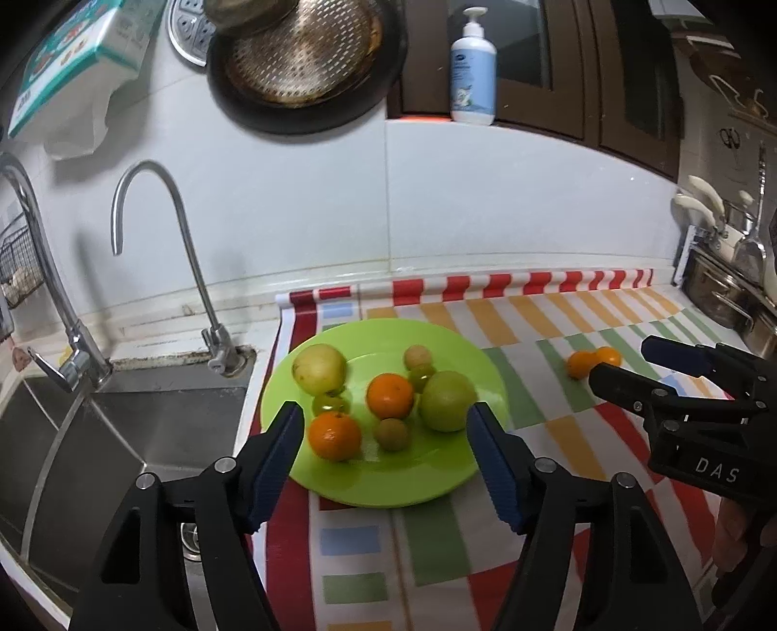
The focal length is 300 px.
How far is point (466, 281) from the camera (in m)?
0.395
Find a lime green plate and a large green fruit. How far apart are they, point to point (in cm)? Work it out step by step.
Lime green plate: at (435, 463), depth ≈ 20.6 cm
Large green fruit: at (449, 393), depth ≈ 21.9 cm
Difference in the image plane ≈ 5.3 cm
Depth difference = 21.9 - 20.6 = 1.3 cm
Straight-line distance = √(difference in the image plane² + depth difference²) = √(5.3² + 1.3²) = 5.5 cm
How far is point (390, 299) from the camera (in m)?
0.407
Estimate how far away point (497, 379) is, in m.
0.264
